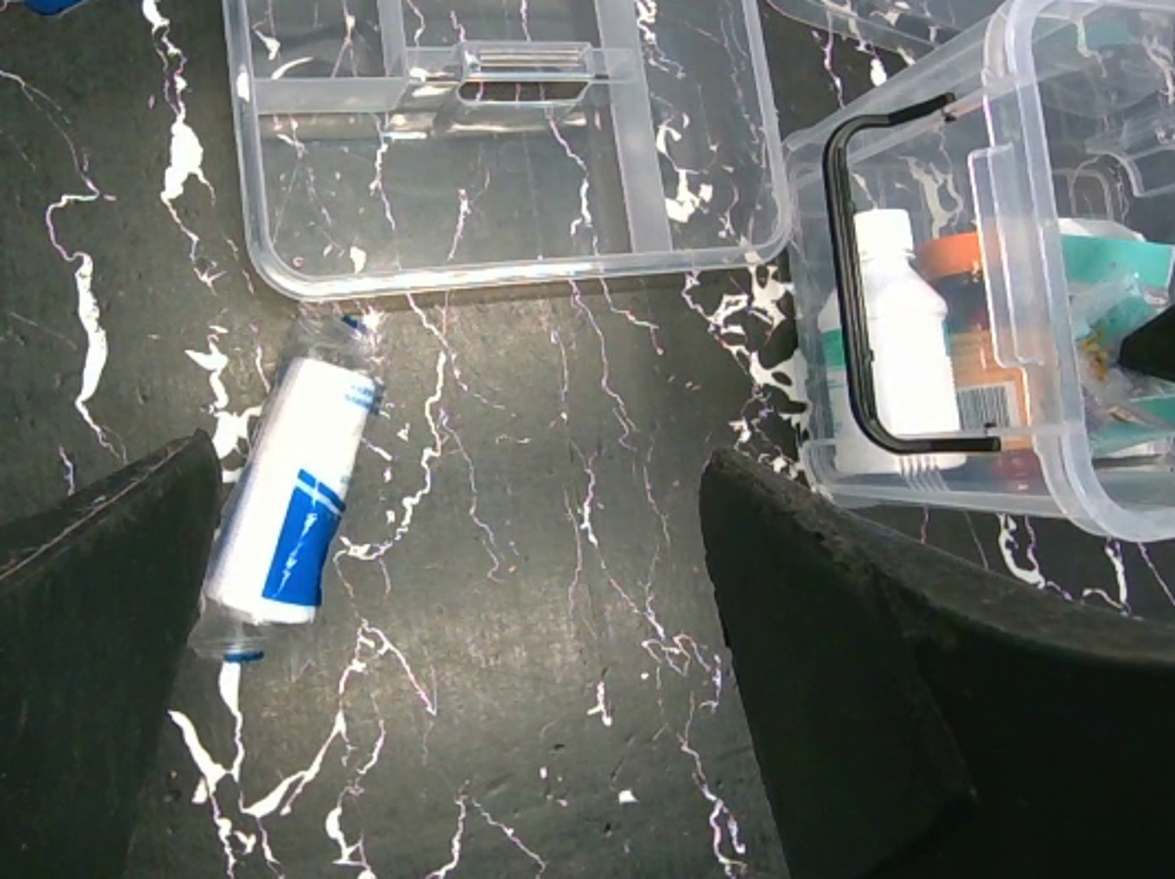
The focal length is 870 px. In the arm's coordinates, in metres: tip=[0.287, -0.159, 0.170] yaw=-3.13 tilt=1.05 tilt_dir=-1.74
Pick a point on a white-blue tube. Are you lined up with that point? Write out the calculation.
White-blue tube: pixel (287, 516)
Going straight down, the gripper lands at: (340, 474)
Error right in the picture ≈ -0.016 m
Error up in the picture ≈ -0.013 m
Picture right, in the arm's axes = (cos(yaw), sin(yaw)) = (cos(-3.13), sin(-3.13)) = (-1.000, -0.012)
Picture up, in the arm's axes = (-sin(yaw), cos(yaw)) = (0.012, -1.000)
Move = error right * picture right + error up * picture up = -0.016 * (-1.000, -0.012) + (-0.013) * (0.012, -1.000) = (0.016, 0.013) m
Target = tip + move = (0.287, -0.159) + (0.016, 0.013) = (0.303, -0.146) m
Distance to move = sqrt(0.016^2 + 0.013^2) = 0.021 m
Lined up (within 0.02 m)? 0.021 >= 0.02, so no
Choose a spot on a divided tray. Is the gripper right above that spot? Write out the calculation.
Divided tray: pixel (327, 153)
Going straight down, the gripper lands at: (340, 474)
Error right in the picture ≈ -0.004 m
Error up in the picture ≈ 0.114 m
Picture right, in the arm's axes = (cos(yaw), sin(yaw)) = (cos(-3.13), sin(-3.13)) = (-1.000, -0.012)
Picture up, in the arm's axes = (-sin(yaw), cos(yaw)) = (0.012, -1.000)
Move = error right * picture right + error up * picture up = -0.004 * (-1.000, -0.012) + 0.114 * (0.012, -1.000) = (0.005, -0.114) m
Target = tip + move = (0.287, -0.159) + (0.005, -0.114) = (0.292, -0.273) m
Distance to move = sqrt(0.005^2 + (-0.114)^2) = 0.114 m
Lined up (within 0.02 m)? 0.114 >= 0.02, so no
